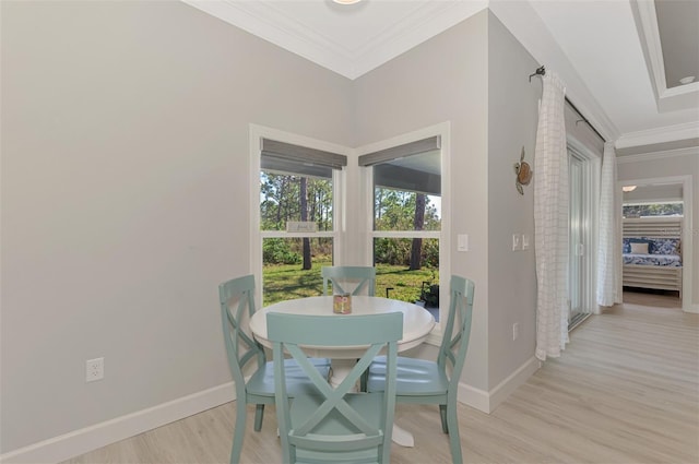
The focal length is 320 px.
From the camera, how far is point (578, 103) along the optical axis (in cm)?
350

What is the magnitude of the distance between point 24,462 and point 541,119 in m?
3.92

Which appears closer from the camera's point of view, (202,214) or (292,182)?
(202,214)

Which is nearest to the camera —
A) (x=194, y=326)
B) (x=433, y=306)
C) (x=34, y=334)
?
(x=34, y=334)

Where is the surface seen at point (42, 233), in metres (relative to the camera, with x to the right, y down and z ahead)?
(-1.53, 0.01, 1.58)

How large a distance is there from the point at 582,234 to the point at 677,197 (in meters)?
3.45

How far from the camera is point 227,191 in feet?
7.26

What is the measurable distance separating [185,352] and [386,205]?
1.93 meters

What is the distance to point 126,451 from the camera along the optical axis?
66.7 inches

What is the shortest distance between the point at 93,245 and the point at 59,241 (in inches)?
5.4

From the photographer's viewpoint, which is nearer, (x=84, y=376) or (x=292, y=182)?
(x=84, y=376)

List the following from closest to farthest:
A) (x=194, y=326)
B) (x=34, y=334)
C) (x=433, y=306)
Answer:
(x=34, y=334)
(x=194, y=326)
(x=433, y=306)

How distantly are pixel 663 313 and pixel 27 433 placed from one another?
685cm

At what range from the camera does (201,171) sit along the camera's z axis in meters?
2.09

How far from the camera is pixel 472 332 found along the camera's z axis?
2.18 metres

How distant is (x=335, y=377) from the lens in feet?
5.46

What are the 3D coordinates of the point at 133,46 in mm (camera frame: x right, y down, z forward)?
(-1254, -1079, 1849)

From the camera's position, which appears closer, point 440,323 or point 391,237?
point 440,323

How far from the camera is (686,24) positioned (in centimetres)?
248

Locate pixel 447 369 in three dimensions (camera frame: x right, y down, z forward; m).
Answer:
(0.71, 1.00, 2.32)

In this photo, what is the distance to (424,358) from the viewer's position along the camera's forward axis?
2492 millimetres

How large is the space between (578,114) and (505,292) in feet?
8.73

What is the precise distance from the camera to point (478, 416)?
2.03 metres
